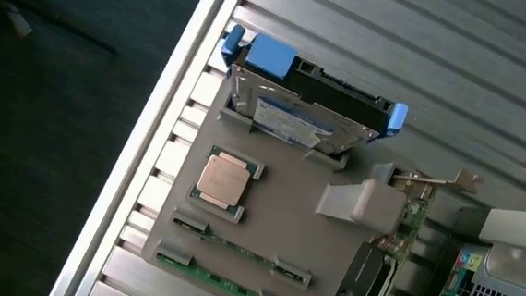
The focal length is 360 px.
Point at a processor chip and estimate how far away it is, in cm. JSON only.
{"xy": [224, 178], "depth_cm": 35.1}
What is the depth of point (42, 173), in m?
1.207
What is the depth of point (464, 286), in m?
0.329
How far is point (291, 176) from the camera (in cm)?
36.7
